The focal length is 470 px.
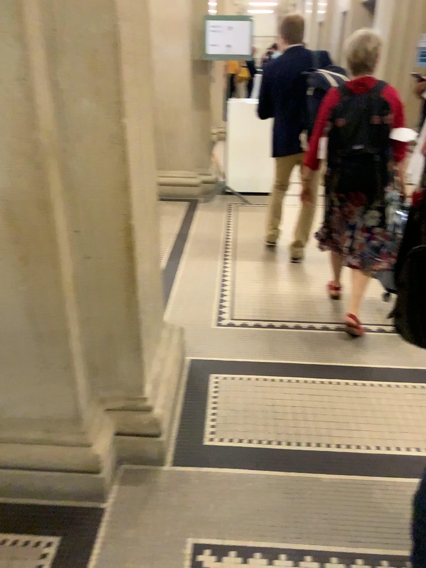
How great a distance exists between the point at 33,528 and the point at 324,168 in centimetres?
209

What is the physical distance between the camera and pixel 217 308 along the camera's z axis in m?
3.02

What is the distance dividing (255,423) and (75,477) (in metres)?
0.79

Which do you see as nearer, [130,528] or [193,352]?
[130,528]

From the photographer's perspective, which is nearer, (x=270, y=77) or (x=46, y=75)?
(x=46, y=75)

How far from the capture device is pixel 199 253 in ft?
12.7

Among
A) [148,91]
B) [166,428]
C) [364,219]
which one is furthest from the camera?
[364,219]

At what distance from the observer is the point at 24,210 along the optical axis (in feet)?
4.37

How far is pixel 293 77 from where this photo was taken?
3.18 m

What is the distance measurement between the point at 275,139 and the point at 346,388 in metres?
1.91

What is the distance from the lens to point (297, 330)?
2785 millimetres

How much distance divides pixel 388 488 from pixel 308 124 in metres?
2.28

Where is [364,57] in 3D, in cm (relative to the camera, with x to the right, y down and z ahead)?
(76, -114, 239)

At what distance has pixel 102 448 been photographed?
168 cm

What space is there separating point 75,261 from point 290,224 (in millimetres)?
2504

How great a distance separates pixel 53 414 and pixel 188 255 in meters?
2.30

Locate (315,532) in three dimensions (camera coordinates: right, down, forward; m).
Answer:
(0.34, 0.85, 1.60)

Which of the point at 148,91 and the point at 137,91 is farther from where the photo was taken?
the point at 148,91

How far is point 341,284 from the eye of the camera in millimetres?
3289

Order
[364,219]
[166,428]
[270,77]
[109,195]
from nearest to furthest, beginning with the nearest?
[109,195], [166,428], [364,219], [270,77]

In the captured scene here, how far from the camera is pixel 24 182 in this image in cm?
130

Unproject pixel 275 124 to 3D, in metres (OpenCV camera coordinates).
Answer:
(0.44, -1.14, 3.41)

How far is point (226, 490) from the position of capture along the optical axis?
176 centimetres
